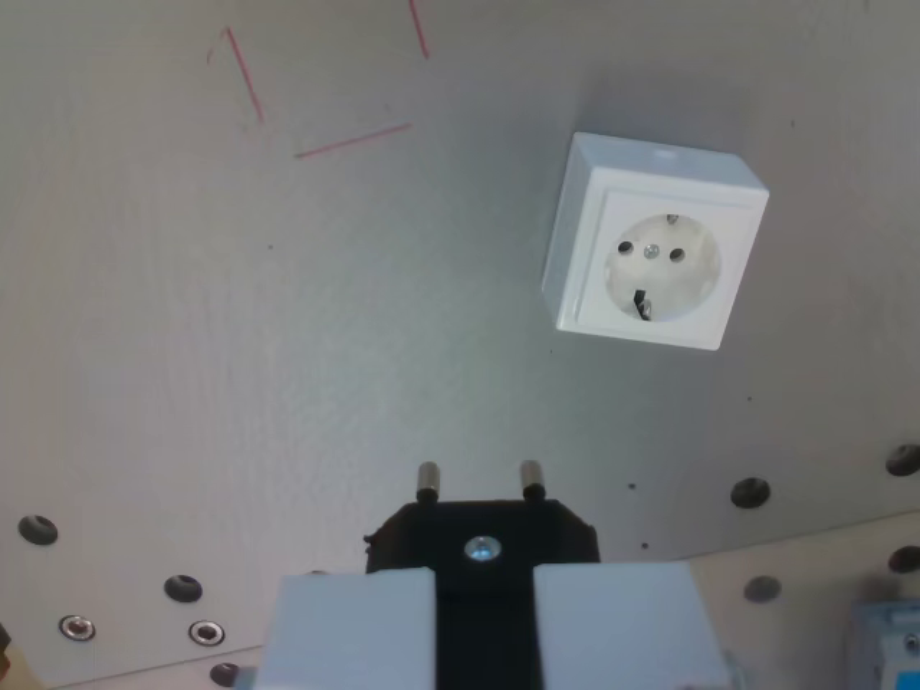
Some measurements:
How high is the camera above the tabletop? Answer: 13.0 inches
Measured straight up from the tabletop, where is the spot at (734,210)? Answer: 2.0 inches
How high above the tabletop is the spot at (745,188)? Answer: 1.9 inches
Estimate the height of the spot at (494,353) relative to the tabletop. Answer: 0.0 inches
